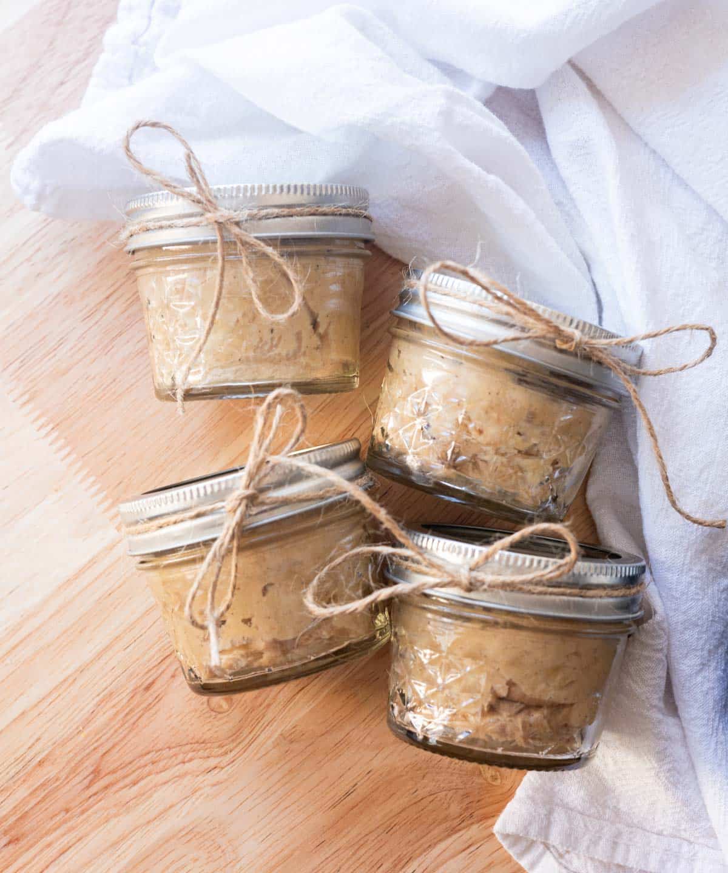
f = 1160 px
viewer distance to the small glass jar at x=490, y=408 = 0.325 m
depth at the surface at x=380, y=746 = 0.391 m
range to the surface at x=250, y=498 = 0.314 m
